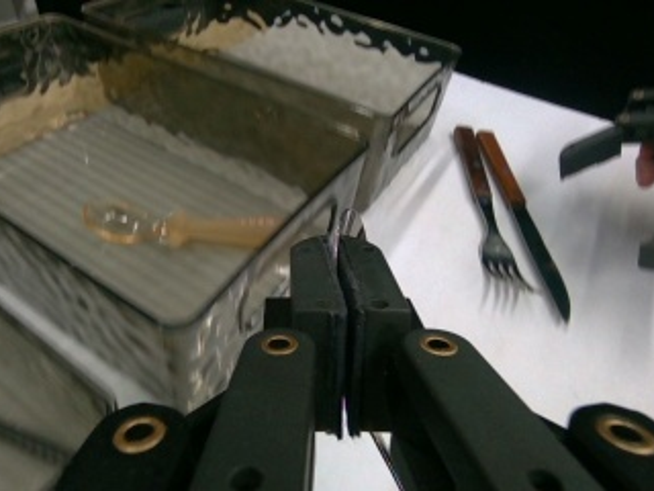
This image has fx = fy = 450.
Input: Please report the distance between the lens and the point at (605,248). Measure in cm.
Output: 33.4 centimetres.
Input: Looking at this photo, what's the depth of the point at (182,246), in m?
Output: The camera is 0.268 metres from the point at (182,246).
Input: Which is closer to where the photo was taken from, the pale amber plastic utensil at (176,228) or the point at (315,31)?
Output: It looks like the pale amber plastic utensil at (176,228) is nearer.
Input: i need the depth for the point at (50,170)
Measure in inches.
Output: Approximately 11.7 inches.
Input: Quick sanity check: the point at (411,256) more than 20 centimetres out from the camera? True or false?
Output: true
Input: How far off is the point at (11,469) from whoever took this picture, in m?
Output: Roughly 0.169 metres.
